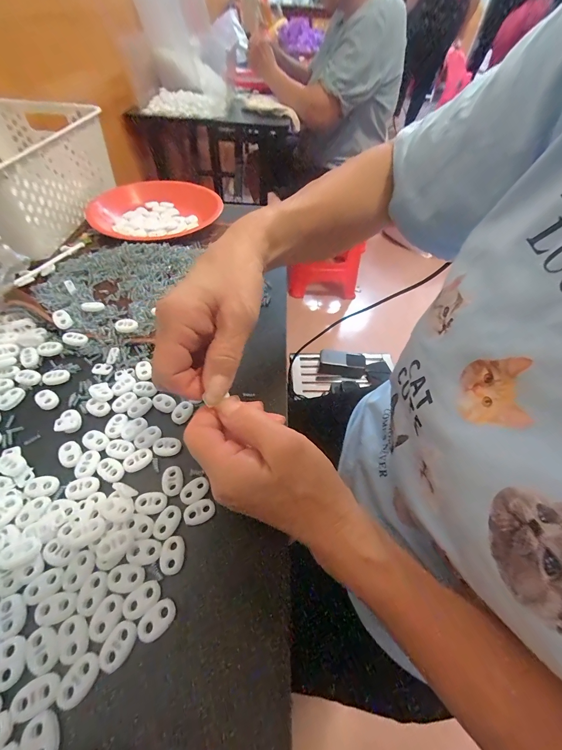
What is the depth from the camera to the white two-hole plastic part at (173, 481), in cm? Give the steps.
Edges: (172, 466), (172, 497)
Physical span across the line of sight ≈ 2.4 cm
Span in the image = 497 − 466 = 31 px
Focal length ≈ 290 px
Depth = focal length × physical span / span in the image = 290 × 2.4 / 31 = 22.5 cm
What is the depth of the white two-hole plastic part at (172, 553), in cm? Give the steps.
Edges: (177, 535), (167, 576)
Physical span across the line of sight ≈ 2.8 cm
Span in the image = √((177 − 167)² + (576 − 535)²) = 42 px
Depth = focal length × physical span / span in the image = 290 × 2.8 / 42 = 19.3 cm
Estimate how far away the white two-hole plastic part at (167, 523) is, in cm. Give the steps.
Edges: (178, 507), (156, 539)
Physical span across the line of sight ≈ 2.8 cm
Span in the image = √((178 − 156)² + (539 − 507)²) = 39 px
Depth = focal length × physical span / span in the image = 290 × 2.8 / 39 = 20.8 cm
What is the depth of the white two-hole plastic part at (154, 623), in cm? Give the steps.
Edges: (173, 601), (139, 640)
Physical span across the line of sight ≈ 3.1 cm
Span in the image = √((173 − 139)² + (640 − 601)²) = 52 px
Depth = focal length × physical span / span in the image = 290 × 3.1 / 52 = 17.3 cm
